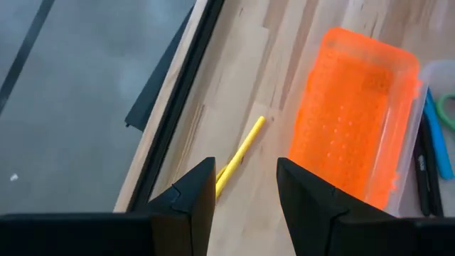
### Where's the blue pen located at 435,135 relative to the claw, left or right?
right

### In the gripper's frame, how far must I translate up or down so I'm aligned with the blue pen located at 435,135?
Down 0.055 metres.

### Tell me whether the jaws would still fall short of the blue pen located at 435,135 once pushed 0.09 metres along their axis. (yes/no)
Yes.

